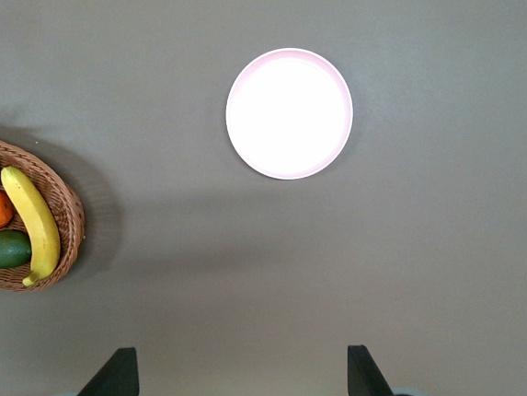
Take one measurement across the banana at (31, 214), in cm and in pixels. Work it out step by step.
Actual span: about 17.5 cm
Edges: (22, 172), (45, 277)
Span in the image = sqrt((45 - 22)^2 + (277 - 172)^2) = 107 px
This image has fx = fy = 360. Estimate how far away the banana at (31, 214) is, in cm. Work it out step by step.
Distance = focal length * actual span / span in the image = 360 * 17.5 / 107 = 58.9 cm
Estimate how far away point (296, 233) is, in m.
0.620
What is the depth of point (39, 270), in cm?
58.1
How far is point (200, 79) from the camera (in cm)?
56.9
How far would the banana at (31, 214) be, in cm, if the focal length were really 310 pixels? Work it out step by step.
Distance = focal length * actual span / span in the image = 310 * 17.5 / 107 = 50.7 cm
